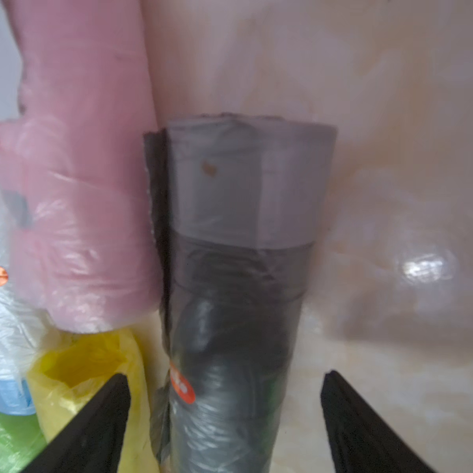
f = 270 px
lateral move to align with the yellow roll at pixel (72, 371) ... left 3 inches
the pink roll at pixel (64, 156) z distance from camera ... 3 inches
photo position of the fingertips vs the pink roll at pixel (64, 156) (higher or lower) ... lower
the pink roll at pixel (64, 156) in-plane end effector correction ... left 2 inches, then up 3 inches
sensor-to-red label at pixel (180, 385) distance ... 4 inches
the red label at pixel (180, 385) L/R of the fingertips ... left
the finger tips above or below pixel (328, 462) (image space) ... above
